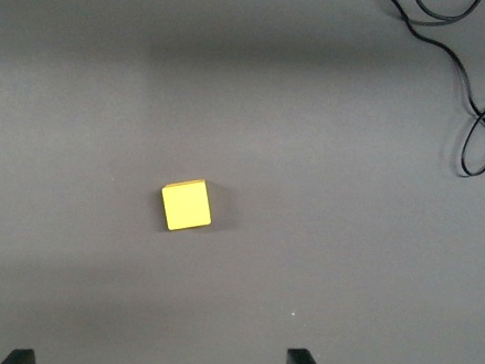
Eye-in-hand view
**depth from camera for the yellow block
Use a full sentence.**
The depth of the yellow block is 49.2 cm.

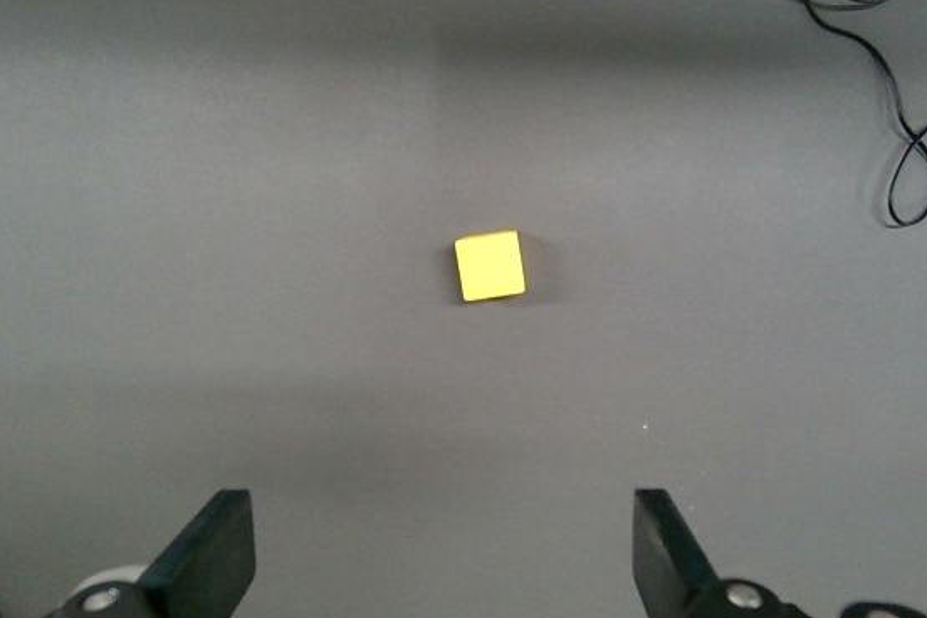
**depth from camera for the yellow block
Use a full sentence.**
The depth of the yellow block is 52.0 cm.

